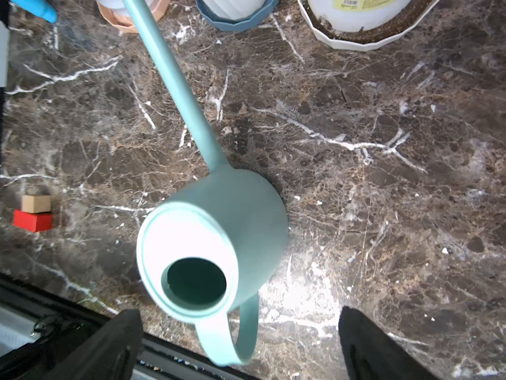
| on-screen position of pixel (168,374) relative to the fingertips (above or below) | below |
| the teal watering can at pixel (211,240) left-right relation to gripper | left |
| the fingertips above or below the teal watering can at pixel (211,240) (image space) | below |
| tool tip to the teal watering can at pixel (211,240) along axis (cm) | 5.5 |
